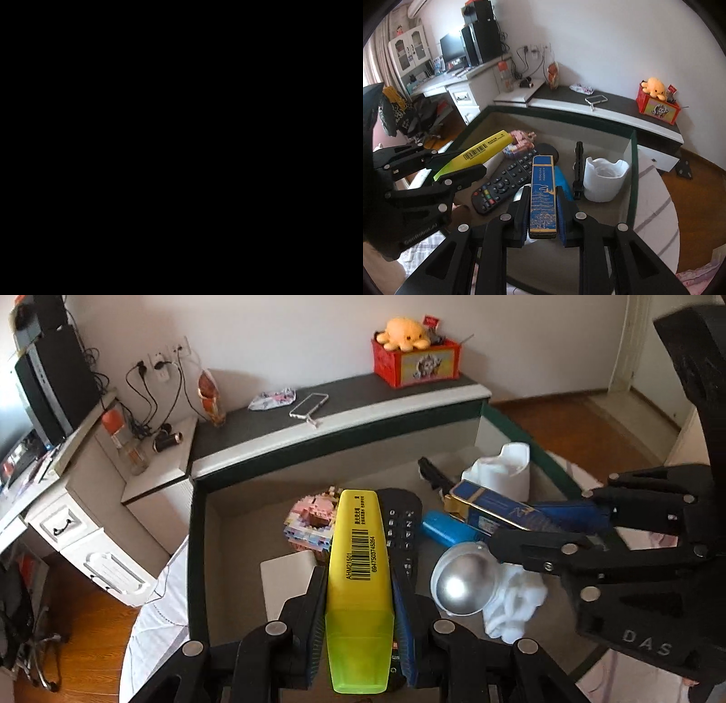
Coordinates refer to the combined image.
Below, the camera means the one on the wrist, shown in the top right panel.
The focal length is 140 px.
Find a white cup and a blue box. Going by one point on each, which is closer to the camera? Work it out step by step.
White cup: pixel (604, 181), depth ≈ 14.3 cm
Blue box: pixel (543, 195), depth ≈ 10.1 cm
Compare the depths: 10.1 < 14.3
Closer: blue box
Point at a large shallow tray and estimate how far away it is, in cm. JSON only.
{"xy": [633, 159], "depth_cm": 15.7}
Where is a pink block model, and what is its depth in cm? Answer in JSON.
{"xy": [519, 141], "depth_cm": 22.5}
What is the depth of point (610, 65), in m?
0.783
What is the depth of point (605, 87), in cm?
93.8
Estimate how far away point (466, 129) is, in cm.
22.5
